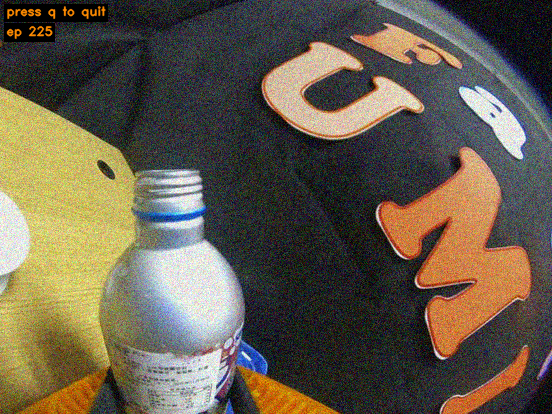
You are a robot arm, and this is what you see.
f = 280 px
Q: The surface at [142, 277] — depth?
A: 0.081 m
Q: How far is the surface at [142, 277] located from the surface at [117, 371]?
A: 0.053 m
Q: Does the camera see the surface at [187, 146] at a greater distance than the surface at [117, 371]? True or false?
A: true
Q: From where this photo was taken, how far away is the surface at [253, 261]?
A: 0.551 m
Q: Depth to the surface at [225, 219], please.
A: 0.581 m
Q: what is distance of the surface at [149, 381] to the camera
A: 0.076 m
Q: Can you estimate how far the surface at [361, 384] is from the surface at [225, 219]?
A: 0.510 m
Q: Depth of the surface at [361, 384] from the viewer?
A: 0.456 m
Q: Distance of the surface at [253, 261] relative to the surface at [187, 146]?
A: 0.344 m
